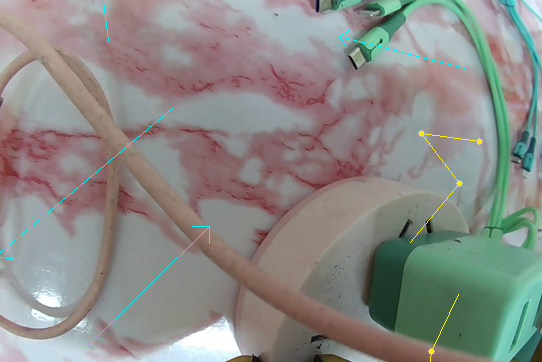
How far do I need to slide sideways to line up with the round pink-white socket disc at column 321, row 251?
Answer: 1.4 cm right
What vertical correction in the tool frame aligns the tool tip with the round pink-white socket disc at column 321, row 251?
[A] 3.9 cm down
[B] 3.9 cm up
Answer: B
